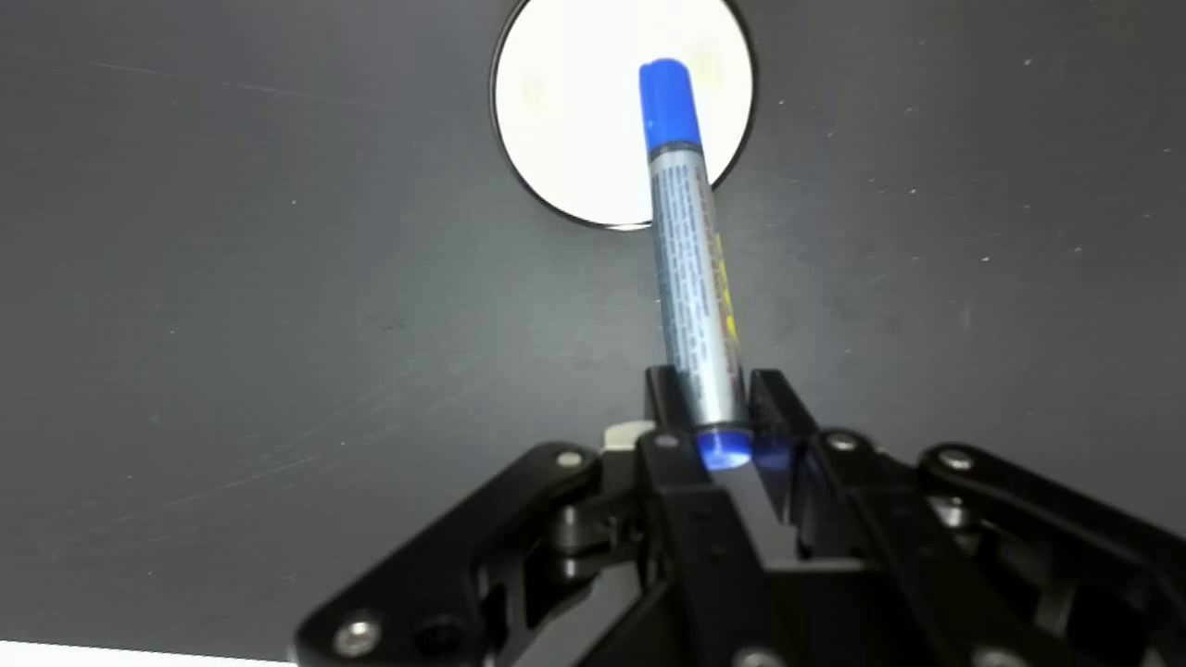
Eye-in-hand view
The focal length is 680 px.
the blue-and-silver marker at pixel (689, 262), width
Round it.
2 centimeters

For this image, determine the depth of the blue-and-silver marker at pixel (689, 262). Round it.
18 centimeters

